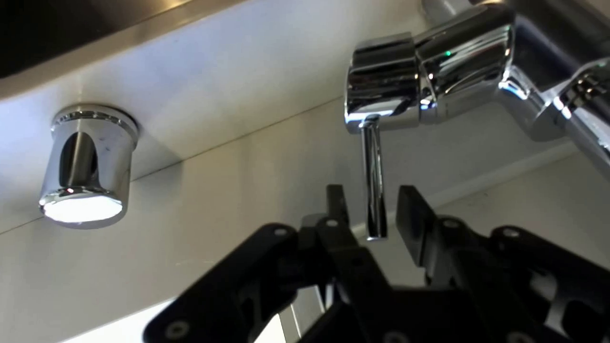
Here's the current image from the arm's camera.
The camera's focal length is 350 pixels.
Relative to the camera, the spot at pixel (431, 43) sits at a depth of 17cm.
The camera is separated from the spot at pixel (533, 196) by 22cm.
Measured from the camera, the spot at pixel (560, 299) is 10cm away.
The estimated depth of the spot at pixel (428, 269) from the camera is 13cm.
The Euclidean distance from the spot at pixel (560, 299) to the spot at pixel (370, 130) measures 10cm.
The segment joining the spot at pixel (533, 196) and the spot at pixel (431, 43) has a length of 13cm.
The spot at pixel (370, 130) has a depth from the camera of 17cm.
